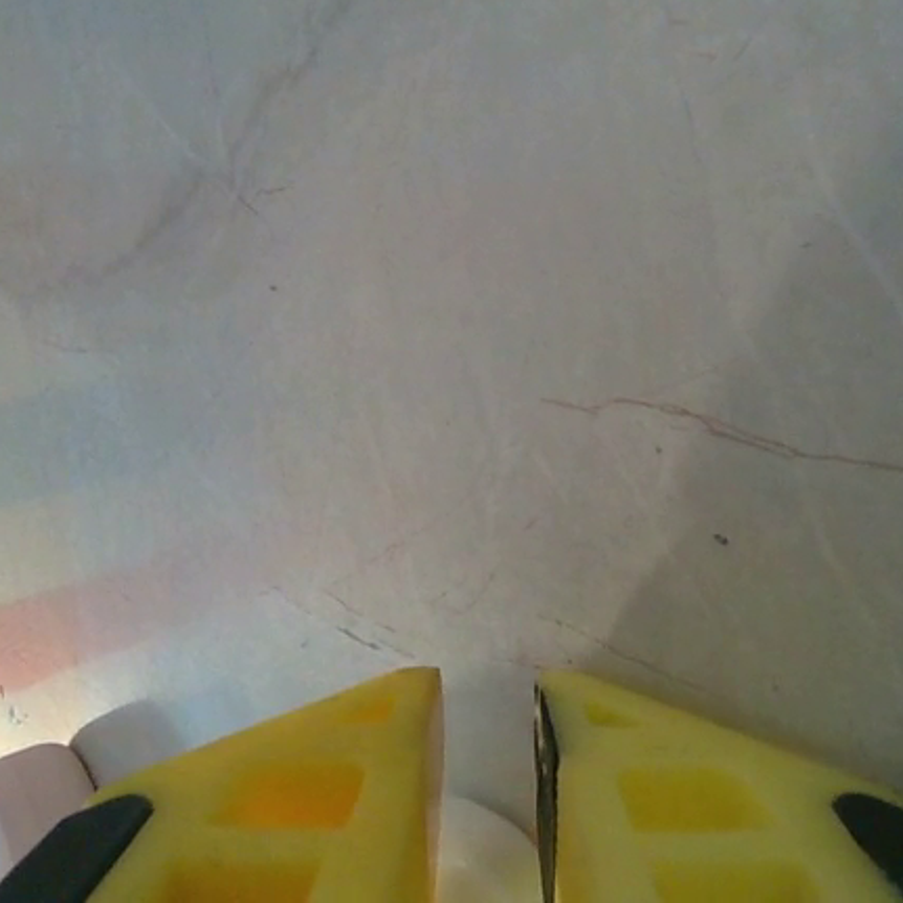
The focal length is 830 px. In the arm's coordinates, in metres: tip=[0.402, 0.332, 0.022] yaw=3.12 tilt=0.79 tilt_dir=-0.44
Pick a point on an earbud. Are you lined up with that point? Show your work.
Earbud: at (487, 855)
Where the gripper would land if lowered vertically: (532, 689)
Gap right in the image ~ -0.008 m
Gap up in the image ~ -0.027 m
Image right, in the arm's axes = (cos(yaw), sin(yaw)) = (cos(3.12), sin(3.12)) = (-1.000, 0.022)
Image up, in the arm's axes = (-sin(yaw), cos(yaw)) = (-0.022, -1.000)
Move = gap right * image right + gap up * image up = -0.008 * (-1.000, 0.022) + (-0.027) * (-0.022, -1.000) = (0.009, 0.027) m
Target = tip + move = (0.402, 0.332) + (0.009, 0.027) = (0.411, 0.359) m
Distance to move = sqrt(0.009**2 + 0.027**2) = 0.028 m
Lined up (within 0.02 m)? 0.028 >= 0.02, so no
